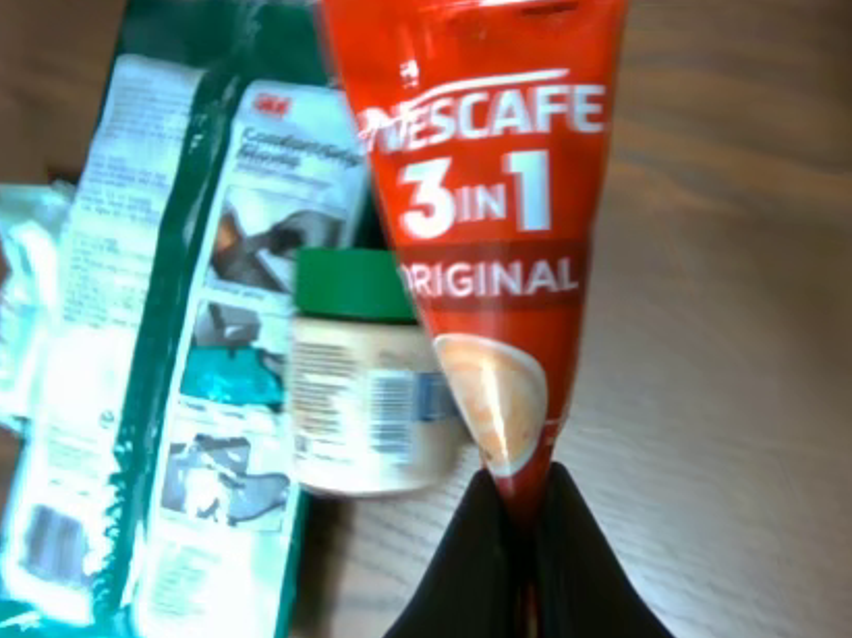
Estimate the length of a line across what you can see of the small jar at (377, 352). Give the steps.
True size ≈ 8.2 cm
Edges: (377, 249), (377, 496)
Size in the image = 496 - 249 = 247 px
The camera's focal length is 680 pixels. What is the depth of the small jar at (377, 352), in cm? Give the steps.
Depth = focal length * true size / size in the image = 680 * 8.2 / 247 = 22.6 cm
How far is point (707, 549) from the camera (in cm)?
24.8
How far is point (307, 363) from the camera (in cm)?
22.8
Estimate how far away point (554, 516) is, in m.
0.076
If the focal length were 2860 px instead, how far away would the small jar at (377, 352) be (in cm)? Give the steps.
Depth = focal length * true size / size in the image = 2860 * 8.2 / 247 = 94.9 cm
